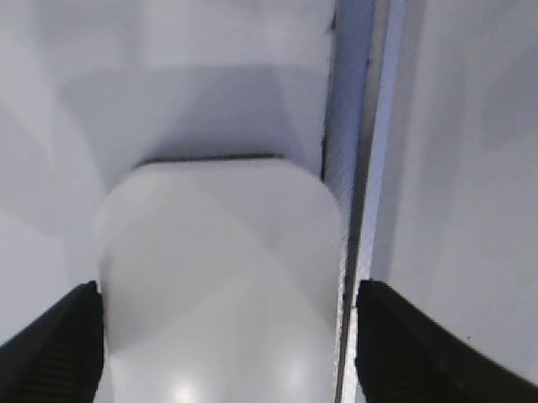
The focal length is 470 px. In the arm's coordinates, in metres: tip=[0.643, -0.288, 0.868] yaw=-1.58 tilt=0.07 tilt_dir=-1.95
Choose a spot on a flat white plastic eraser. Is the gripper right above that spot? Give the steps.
Flat white plastic eraser: pixel (222, 308)
Going straight down, the gripper lands at: (227, 299)
Offset right in the image ≈ -0.001 m
Offset up in the image ≈ -0.003 m
Image right, in the arm's axes = (cos(yaw), sin(yaw)) = (cos(-1.58), sin(-1.58)) = (-0.009, -1.000)
Image up, in the arm's axes = (-sin(yaw), cos(yaw)) = (1.000, -0.009)
Move = offset right × image right + offset up × image up = -0.001 × (-0.009, -1.000) + (-0.003) × (1.000, -0.009) = (-0.003, 0.001) m
Target = tip + move = (0.643, -0.288) + (-0.003, 0.001) = (0.640, -0.287) m
Length of the move = √((-0.003)² + 0.001²) = 0.003 m
Lined up (within 0.02 m)? 0.003 < 0.02, so yes
